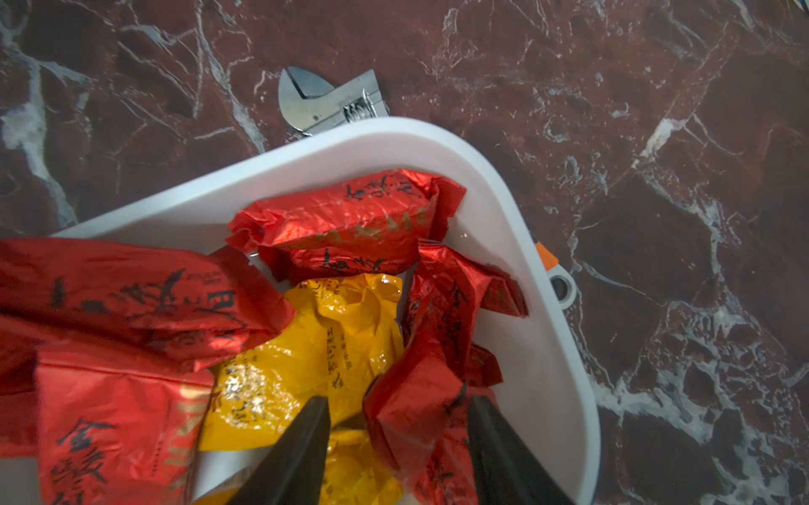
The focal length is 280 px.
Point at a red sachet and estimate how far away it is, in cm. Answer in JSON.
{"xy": [349, 228], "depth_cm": 11.1}
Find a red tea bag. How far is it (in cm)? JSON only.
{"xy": [195, 307], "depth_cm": 9.8}
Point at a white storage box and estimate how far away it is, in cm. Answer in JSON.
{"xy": [546, 400], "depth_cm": 11.8}
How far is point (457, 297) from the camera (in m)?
0.12
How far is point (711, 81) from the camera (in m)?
0.20
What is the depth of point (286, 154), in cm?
10.0
